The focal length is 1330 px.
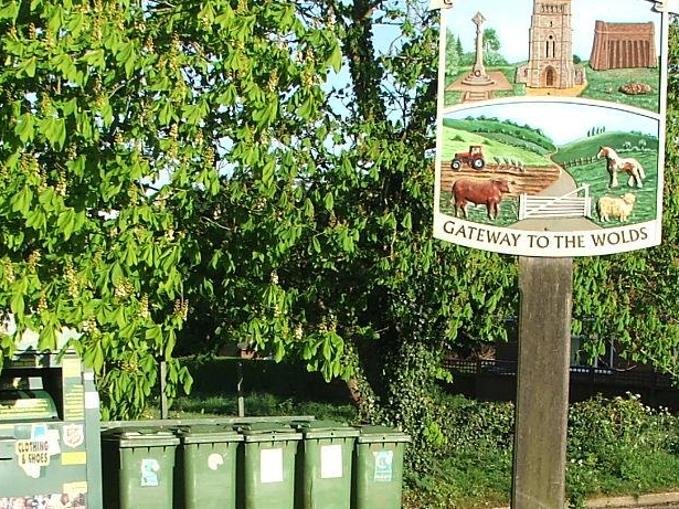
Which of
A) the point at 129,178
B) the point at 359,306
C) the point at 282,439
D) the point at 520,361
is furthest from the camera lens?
the point at 359,306

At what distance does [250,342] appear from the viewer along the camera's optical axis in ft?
49.6

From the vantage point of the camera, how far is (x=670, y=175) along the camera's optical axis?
1704 cm

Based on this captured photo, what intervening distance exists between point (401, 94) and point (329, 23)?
1.21m

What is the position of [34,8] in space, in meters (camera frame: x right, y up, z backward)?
(-2.28, 1.83, -10.31)

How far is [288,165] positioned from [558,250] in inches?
379

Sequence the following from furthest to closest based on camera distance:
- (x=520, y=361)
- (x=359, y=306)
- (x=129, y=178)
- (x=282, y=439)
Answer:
(x=359, y=306)
(x=282, y=439)
(x=129, y=178)
(x=520, y=361)

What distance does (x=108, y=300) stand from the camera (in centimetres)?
1108

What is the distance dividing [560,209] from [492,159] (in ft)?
1.11

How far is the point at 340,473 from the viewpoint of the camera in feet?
45.1

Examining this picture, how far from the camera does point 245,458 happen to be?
13294mm

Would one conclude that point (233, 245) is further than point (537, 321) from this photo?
Yes

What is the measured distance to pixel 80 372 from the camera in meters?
12.5

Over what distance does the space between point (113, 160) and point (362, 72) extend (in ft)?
20.6

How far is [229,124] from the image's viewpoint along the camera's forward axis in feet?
44.4

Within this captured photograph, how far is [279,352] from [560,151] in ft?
31.3

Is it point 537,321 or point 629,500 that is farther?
point 629,500

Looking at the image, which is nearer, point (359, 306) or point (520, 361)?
point (520, 361)

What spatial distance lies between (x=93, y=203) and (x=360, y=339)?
8.09 meters

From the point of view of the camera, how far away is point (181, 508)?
42.8ft

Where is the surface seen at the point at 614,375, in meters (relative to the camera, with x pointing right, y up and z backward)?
(6.98, -3.07, -33.25)

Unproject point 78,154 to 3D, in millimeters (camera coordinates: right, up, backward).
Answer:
(-2093, 800, -10947)

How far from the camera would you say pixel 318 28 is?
49.5 ft
